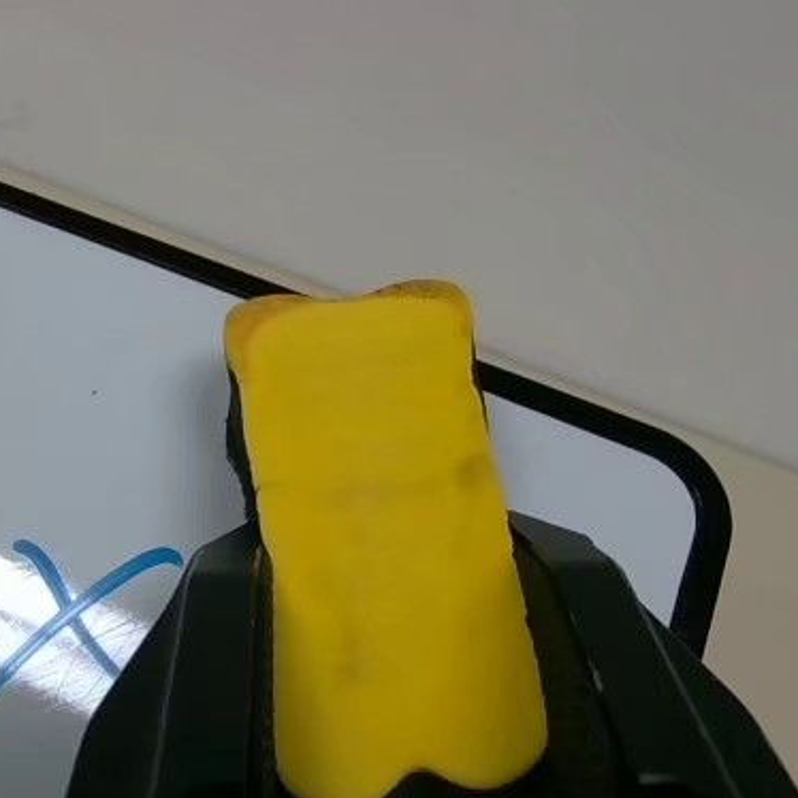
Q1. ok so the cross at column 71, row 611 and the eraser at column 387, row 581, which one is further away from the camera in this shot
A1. The cross lies farther out.

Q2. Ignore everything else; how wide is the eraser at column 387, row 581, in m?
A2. Around 0.026 metres, I'd say.

